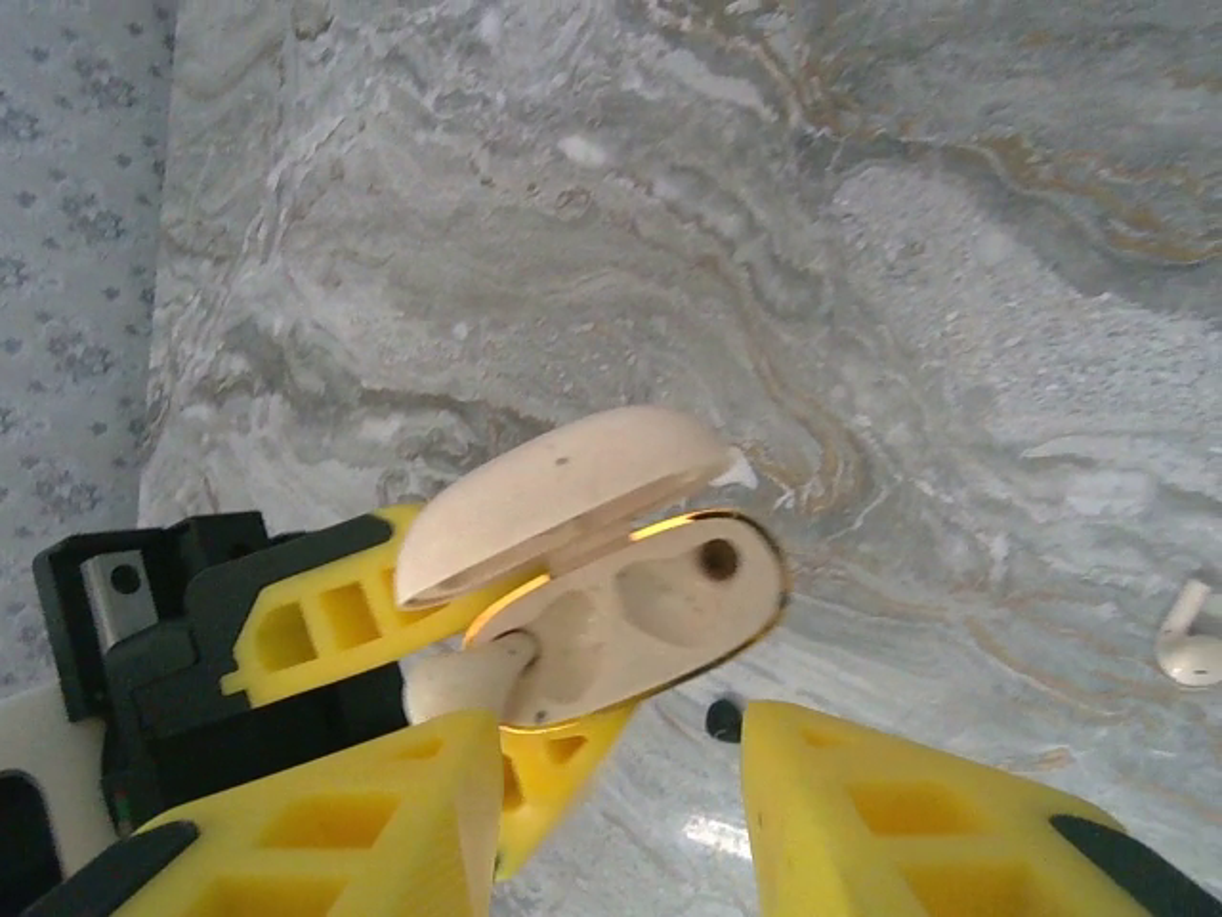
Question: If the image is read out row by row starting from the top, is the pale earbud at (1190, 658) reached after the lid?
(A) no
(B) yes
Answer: (B)

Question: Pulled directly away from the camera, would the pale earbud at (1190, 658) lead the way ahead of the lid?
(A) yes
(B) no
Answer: (A)

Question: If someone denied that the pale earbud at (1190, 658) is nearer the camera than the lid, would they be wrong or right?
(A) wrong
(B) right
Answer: (B)

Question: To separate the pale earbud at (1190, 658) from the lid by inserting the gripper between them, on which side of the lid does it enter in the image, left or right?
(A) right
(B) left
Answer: (A)

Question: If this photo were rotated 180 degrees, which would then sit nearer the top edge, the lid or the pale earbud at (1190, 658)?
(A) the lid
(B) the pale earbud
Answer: (B)

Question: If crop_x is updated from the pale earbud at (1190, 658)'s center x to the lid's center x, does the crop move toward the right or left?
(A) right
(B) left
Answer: (B)

